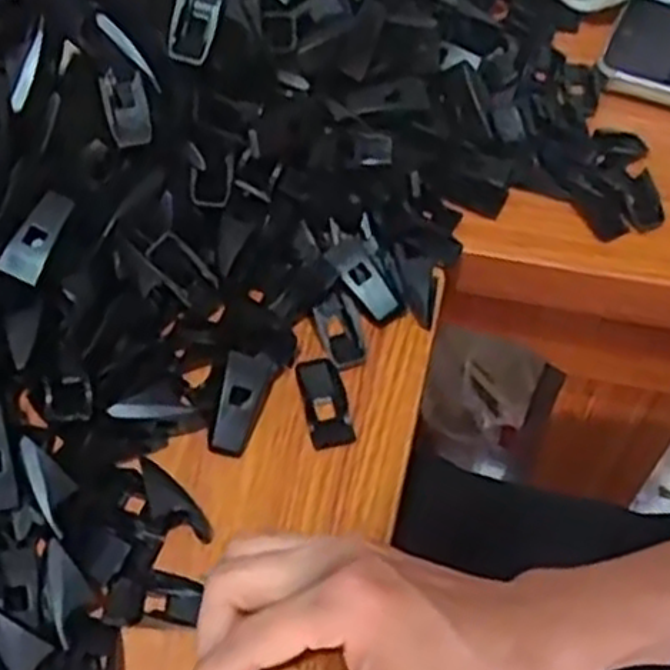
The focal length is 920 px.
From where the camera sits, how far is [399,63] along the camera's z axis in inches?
18.45

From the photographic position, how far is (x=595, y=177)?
466 millimetres

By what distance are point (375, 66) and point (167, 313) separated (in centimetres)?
16.4

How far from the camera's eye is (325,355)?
1.334ft

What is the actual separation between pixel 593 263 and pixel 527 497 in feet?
0.606

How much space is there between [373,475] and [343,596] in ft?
0.320

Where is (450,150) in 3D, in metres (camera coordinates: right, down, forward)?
(0.058, -0.091, 0.467)

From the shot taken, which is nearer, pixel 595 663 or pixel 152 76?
pixel 595 663

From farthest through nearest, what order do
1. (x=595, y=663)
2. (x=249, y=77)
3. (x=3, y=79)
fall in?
(x=249, y=77), (x=3, y=79), (x=595, y=663)

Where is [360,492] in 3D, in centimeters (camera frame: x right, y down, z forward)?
(1.1, 6.5, 37.3)

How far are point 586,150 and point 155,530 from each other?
28.9cm

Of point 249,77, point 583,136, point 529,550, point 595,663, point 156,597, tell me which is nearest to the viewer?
point 595,663

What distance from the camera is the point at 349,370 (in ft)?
1.321

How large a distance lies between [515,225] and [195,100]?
16.9 cm

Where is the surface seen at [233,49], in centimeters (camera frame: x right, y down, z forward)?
(-4.4, -12.4, 41.2)

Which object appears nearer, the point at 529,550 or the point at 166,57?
the point at 166,57

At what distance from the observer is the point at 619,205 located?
0.462 metres

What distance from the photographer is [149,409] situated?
37.1 centimetres

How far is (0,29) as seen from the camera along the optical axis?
0.385 metres

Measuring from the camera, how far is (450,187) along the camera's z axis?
1.521 feet

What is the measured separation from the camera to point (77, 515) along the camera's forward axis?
35.1 cm

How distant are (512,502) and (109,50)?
35.2cm

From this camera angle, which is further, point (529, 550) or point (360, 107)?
point (529, 550)
